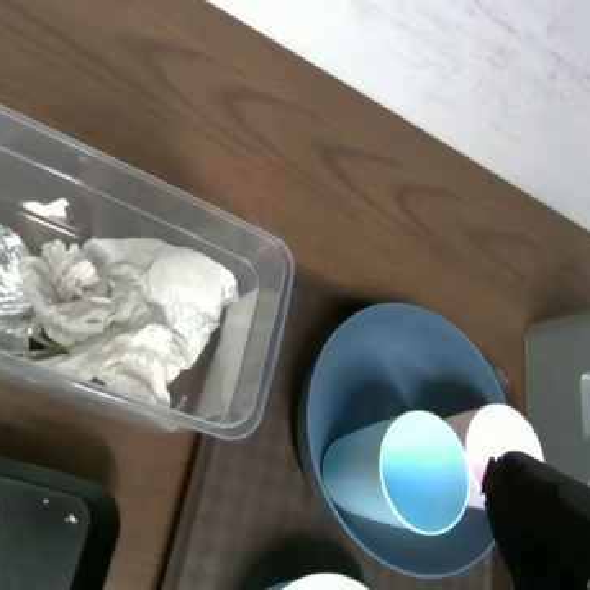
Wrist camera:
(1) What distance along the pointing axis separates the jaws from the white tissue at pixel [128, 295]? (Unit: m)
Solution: 0.247
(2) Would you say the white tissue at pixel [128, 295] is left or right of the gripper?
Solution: left
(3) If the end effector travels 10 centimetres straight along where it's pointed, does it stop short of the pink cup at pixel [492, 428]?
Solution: Yes
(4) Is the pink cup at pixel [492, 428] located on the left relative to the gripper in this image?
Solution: No
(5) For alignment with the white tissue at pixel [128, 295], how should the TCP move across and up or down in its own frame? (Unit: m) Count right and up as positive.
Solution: (-0.072, -0.084)
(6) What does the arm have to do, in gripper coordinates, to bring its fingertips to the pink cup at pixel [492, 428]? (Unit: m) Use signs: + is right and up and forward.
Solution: (0.186, -0.185, 0.234)
